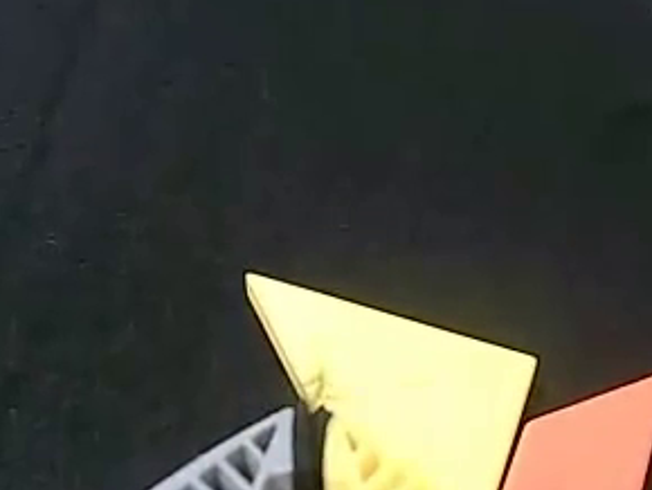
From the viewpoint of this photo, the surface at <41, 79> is 29.0 centimeters away.
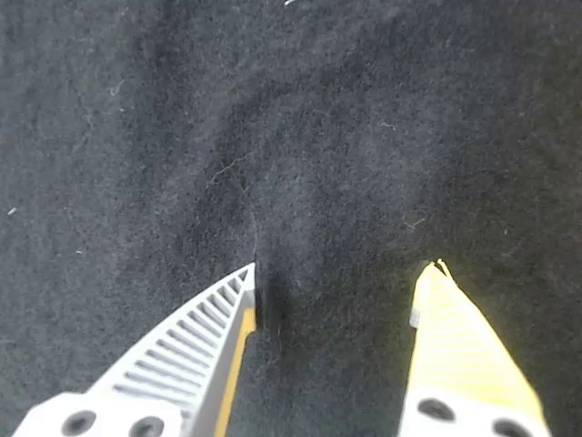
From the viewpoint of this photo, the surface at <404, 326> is 13.1 centimeters away.
